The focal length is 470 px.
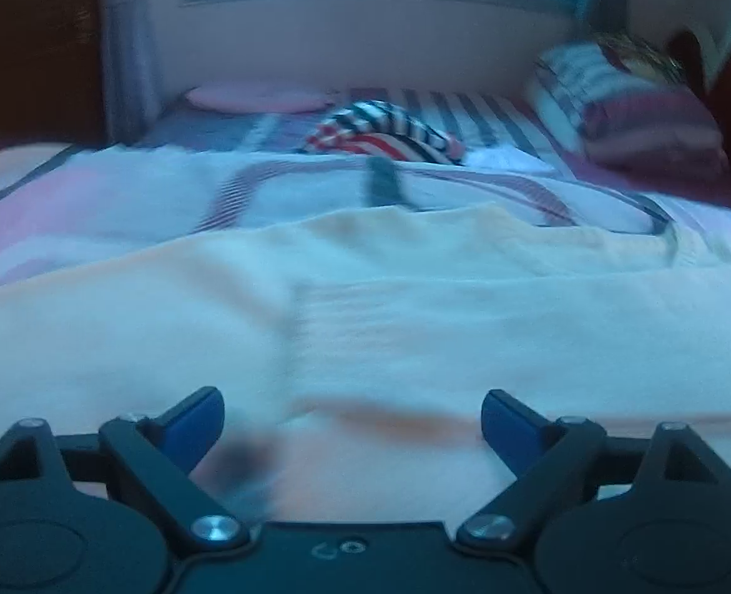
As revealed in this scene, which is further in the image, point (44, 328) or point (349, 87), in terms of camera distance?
point (349, 87)

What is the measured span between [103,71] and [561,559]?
199.8cm

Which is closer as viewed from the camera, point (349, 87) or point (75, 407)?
point (75, 407)

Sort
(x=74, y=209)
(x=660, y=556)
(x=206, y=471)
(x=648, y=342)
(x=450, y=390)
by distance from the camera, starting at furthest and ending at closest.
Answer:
(x=74, y=209), (x=648, y=342), (x=450, y=390), (x=206, y=471), (x=660, y=556)

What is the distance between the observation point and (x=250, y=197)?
313 mm

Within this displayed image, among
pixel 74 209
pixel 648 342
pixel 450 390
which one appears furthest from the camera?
pixel 74 209

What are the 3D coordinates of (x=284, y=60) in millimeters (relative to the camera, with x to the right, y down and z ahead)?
(-307, -902, 1592)

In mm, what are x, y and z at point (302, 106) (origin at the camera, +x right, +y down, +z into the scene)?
(-202, -614, 1403)

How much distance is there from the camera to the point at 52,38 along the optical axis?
1.441 m

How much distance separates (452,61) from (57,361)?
175.5 cm

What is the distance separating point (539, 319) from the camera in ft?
0.700

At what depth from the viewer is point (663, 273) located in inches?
9.78

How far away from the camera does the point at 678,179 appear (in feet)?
3.509

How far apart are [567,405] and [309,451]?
0.102 m

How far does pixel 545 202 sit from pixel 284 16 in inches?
62.74

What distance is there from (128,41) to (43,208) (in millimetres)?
1580

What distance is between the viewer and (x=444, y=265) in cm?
24.7

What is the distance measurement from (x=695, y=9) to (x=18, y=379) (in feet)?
7.023

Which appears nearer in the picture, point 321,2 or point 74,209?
point 74,209

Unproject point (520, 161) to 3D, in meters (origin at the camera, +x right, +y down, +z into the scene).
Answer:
(0.354, -0.307, 0.988)

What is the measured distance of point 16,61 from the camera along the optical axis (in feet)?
4.872

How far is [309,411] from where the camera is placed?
0.535ft

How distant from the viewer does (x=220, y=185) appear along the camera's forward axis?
12.88 inches
